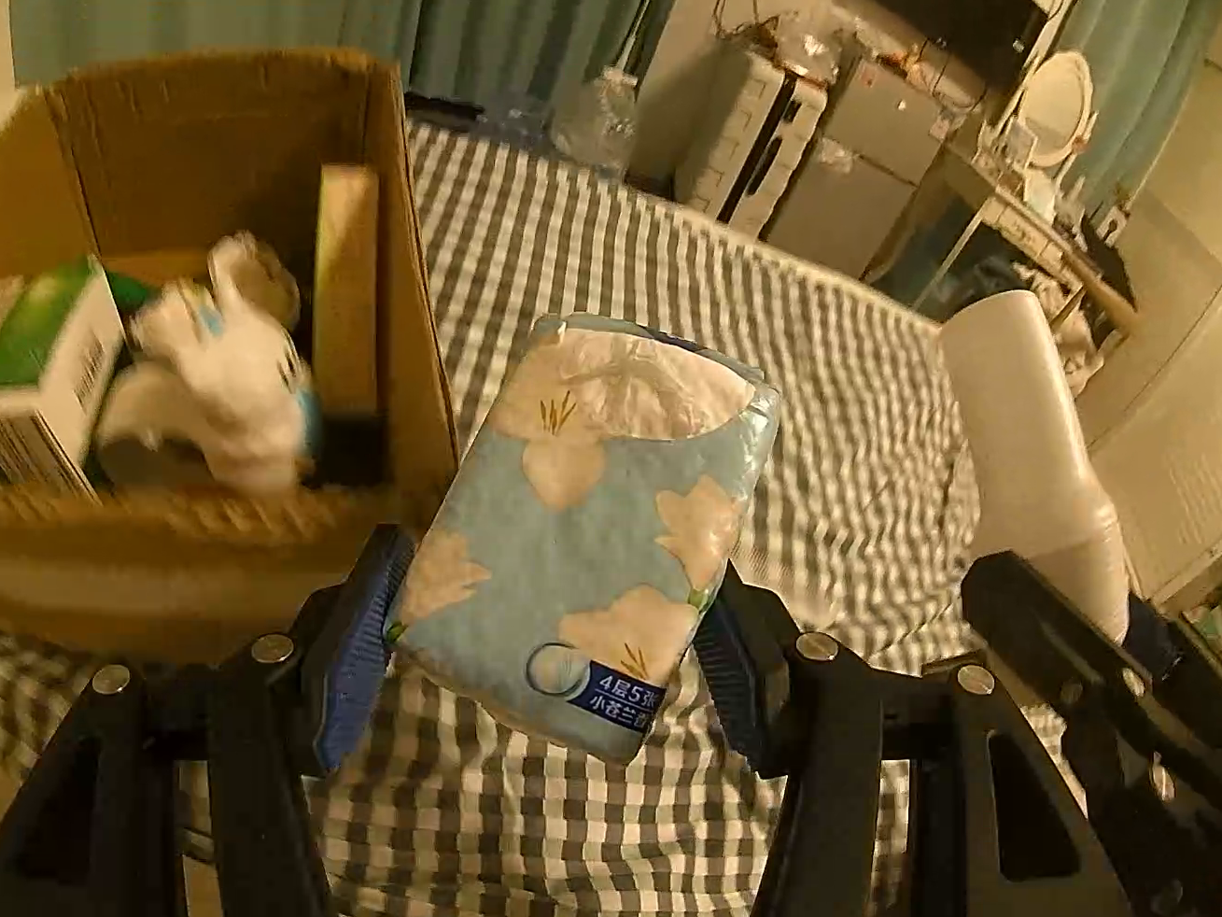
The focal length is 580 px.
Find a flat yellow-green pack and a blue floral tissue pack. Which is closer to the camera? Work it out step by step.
Flat yellow-green pack: at (346, 285), depth ≈ 21.2 cm
Blue floral tissue pack: at (594, 509), depth ≈ 9.3 cm
Depths: 9.3 < 21.2
Answer: blue floral tissue pack
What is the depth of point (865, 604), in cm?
30.0
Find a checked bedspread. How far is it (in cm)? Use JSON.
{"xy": [799, 359], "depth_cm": 43.5}
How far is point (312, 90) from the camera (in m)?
0.27
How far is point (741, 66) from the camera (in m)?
1.38
